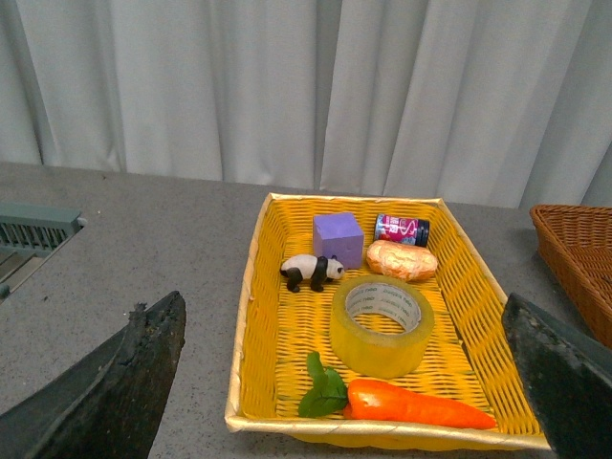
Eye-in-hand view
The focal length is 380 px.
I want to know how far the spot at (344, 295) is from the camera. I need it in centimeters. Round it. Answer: 43 centimeters, roughly.
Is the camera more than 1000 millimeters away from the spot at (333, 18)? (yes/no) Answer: No
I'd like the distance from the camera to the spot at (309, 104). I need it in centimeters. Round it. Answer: It's about 67 centimeters away.
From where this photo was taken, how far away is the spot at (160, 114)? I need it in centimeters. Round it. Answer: It's about 71 centimeters away.
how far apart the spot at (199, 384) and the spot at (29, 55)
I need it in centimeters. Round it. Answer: My estimate is 68 centimeters.
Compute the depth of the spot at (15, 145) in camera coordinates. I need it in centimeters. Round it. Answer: Its depth is about 78 centimeters.
